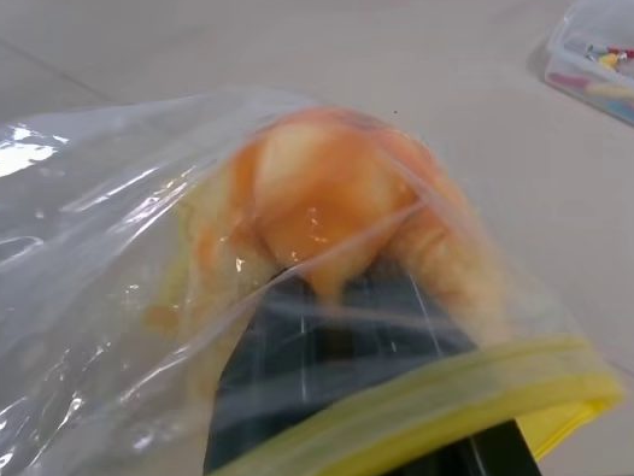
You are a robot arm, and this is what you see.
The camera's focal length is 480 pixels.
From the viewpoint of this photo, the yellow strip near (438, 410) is 3.2 inches away.
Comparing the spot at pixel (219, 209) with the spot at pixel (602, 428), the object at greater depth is the spot at pixel (602, 428).
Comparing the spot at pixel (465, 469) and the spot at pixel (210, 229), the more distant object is the spot at pixel (210, 229).
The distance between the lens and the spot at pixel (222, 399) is 3.4 inches.
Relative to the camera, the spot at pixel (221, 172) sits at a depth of 4.7 inches.
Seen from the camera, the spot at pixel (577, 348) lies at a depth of 4.1 inches.
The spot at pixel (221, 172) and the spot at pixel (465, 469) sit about 3.3 inches from each other.
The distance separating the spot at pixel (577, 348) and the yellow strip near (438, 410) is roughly 1.7 inches.
